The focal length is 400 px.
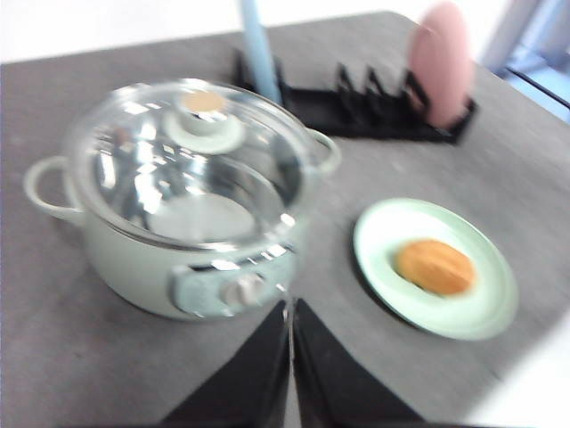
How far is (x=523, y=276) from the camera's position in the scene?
561mm

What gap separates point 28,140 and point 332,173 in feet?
1.437

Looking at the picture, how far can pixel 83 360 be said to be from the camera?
387mm

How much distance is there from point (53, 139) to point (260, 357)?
62.0 centimetres

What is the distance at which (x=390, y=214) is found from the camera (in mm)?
579

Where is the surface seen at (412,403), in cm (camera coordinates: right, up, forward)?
(11.8, -19.3, 41.4)

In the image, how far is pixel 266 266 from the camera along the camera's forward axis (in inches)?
14.36

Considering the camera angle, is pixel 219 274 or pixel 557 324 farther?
pixel 557 324

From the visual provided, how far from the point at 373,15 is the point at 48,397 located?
1103 millimetres

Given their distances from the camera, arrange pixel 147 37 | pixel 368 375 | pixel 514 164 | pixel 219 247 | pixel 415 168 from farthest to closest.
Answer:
pixel 147 37, pixel 514 164, pixel 415 168, pixel 219 247, pixel 368 375

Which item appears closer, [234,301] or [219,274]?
[219,274]

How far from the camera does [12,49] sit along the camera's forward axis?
666mm

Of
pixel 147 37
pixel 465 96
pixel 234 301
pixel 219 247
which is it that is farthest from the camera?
pixel 147 37

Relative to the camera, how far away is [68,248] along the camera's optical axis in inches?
18.30

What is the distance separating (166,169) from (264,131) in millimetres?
128

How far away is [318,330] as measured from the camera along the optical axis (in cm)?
9.0

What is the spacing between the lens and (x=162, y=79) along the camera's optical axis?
72.0 cm

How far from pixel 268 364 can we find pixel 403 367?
40.9 cm

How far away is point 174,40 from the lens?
0.816 m

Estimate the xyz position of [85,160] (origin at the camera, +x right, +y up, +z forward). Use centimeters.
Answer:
(-19.3, 4.9, 37.4)

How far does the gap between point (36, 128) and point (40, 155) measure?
0.195 ft

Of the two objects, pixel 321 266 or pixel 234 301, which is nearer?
pixel 234 301

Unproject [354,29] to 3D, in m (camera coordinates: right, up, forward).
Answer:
(0.146, 0.459, 1.017)
